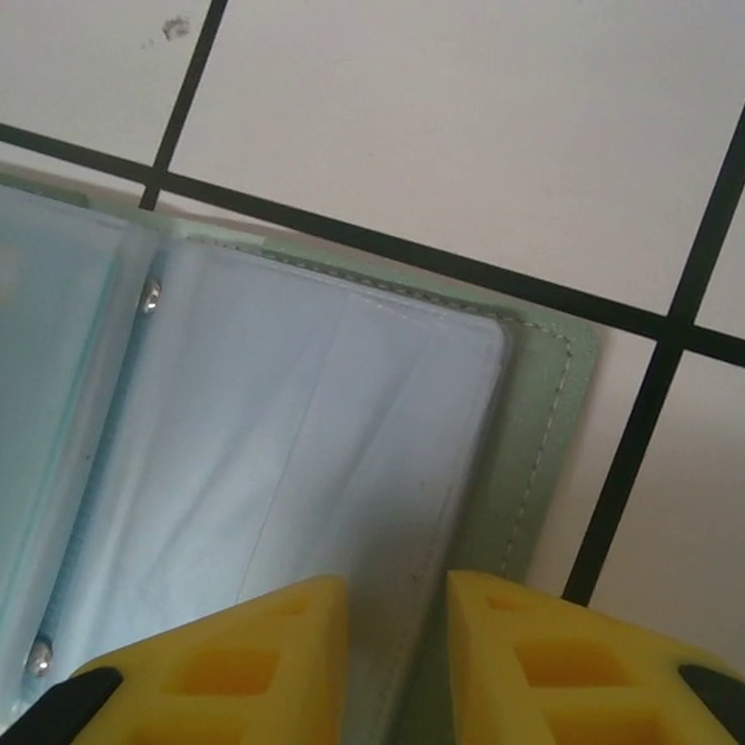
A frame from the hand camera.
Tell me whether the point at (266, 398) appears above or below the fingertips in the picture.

The point at (266, 398) appears above the fingertips in the picture.

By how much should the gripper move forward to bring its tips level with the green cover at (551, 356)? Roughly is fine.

The green cover at (551, 356) lies ahead of the gripper tips, along the gripper axis, by 2 centimeters.

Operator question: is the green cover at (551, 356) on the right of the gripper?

yes

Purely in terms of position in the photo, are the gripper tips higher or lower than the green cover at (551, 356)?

In the photo, the gripper tips appear lower than the green cover at (551, 356).

